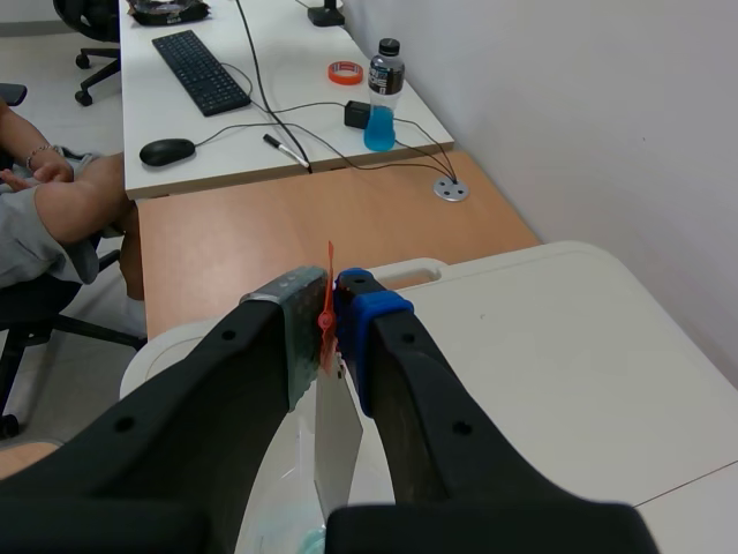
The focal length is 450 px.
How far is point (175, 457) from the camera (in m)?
0.066
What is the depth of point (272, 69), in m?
1.148
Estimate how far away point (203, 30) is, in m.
1.251
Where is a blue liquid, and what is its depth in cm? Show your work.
Location: (381, 129)
Opposite edges: (379, 106), (379, 150)
Size in the image = 150 - 106 = 44 px
Real size ~ 9.0 cm
Distance from the camera = focal length * real size / size in the image = 450 * 9.0 / 44 = 92.0 cm
